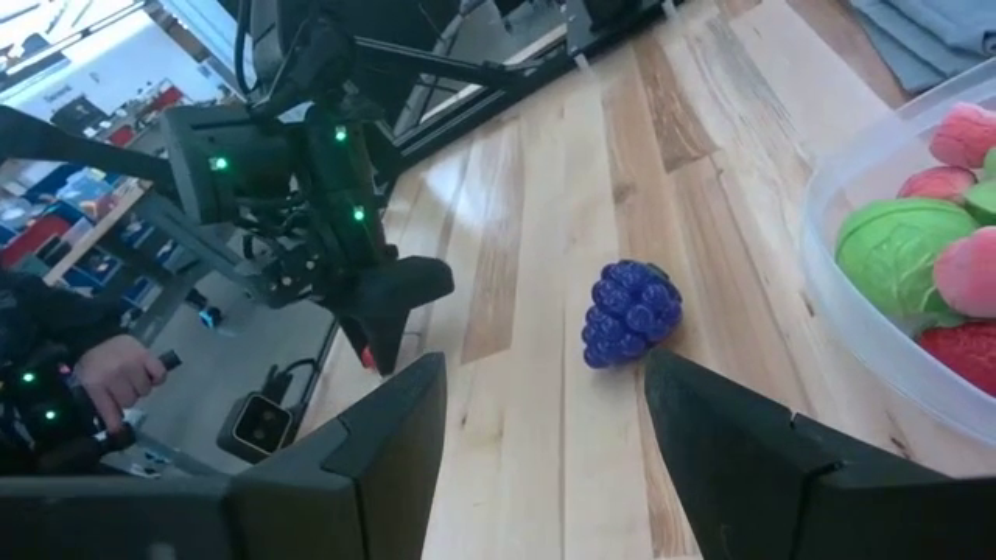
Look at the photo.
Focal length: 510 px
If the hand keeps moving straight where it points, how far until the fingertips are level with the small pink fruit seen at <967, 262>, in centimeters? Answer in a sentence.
Along the tool axis, the small pink fruit seen at <967, 262> sits beyond the tool tip by 6.1 cm.
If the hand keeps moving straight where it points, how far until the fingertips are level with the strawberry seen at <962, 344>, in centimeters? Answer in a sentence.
Along the tool axis, the strawberry seen at <962, 344> sits beyond the tool tip by 5.6 cm.
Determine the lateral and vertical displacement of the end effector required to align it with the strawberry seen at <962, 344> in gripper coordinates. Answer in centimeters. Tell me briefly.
Go 14.7 cm to the right and 2.4 cm down.
